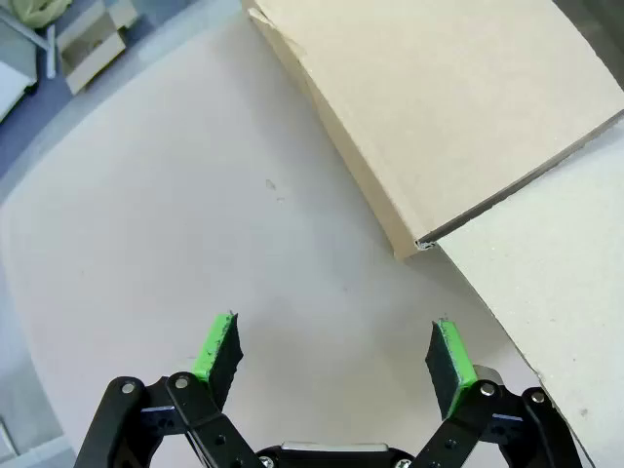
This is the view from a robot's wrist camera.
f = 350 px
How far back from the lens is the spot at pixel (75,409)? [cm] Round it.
About 26 centimetres
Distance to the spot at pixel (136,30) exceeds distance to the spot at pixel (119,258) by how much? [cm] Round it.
About 106 centimetres
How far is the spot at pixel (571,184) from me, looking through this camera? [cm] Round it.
About 12 centimetres
